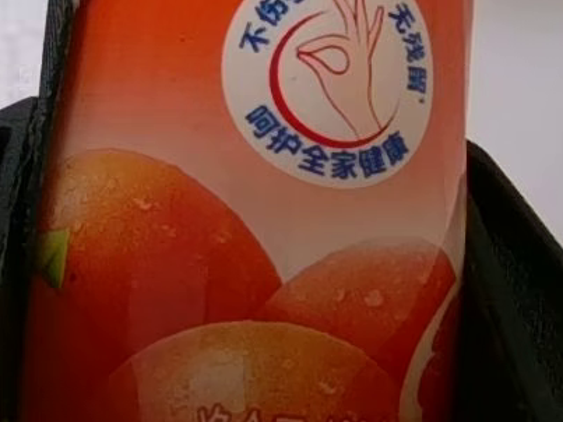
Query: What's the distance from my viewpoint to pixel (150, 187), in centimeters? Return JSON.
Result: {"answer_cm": 9.6}
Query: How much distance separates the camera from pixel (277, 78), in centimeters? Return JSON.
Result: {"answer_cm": 9.6}
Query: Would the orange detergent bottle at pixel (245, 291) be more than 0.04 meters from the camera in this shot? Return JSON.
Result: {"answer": true}
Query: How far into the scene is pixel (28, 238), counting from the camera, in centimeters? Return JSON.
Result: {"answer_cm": 10.7}
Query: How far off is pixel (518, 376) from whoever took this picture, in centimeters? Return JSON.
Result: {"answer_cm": 9.7}
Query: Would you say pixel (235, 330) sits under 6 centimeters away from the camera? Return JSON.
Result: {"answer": false}
